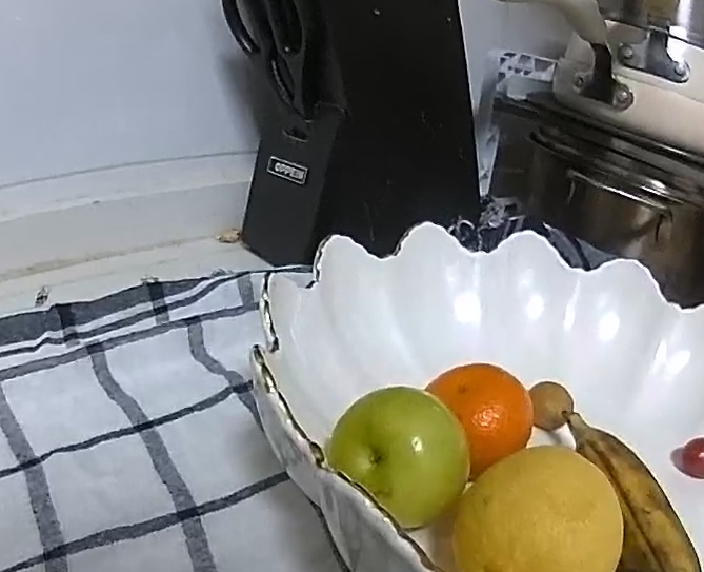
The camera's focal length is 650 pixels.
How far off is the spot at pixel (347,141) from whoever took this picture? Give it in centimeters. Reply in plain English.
40.0 cm or so.

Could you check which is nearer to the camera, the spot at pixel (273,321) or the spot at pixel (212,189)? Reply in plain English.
It's the spot at pixel (273,321).

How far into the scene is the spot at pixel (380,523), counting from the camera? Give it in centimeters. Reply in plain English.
About 13.7 cm from the camera.

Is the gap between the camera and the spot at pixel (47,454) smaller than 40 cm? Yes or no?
yes

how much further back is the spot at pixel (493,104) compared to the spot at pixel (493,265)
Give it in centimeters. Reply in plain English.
The spot at pixel (493,104) is 18.4 cm farther back.

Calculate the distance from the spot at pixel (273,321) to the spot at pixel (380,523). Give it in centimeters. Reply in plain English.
Best guess: 11.1 cm.

